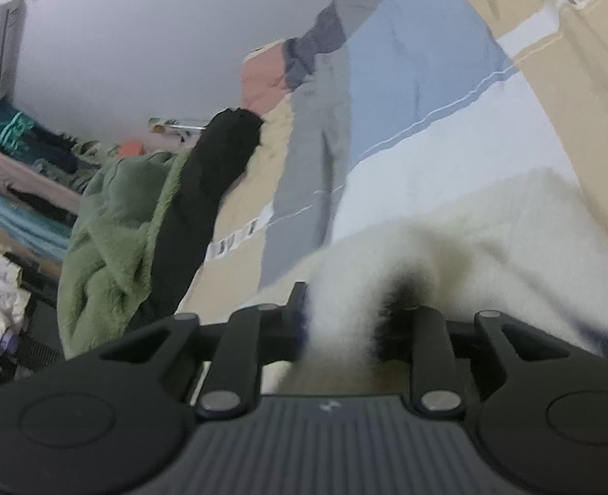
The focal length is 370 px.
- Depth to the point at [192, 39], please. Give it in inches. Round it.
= 58
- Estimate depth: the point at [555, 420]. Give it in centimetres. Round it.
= 5
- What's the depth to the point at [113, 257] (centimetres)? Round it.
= 65
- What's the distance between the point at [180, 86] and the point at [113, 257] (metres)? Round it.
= 1.33
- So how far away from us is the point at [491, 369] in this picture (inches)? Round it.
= 3
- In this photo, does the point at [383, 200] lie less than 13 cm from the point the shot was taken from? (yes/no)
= no
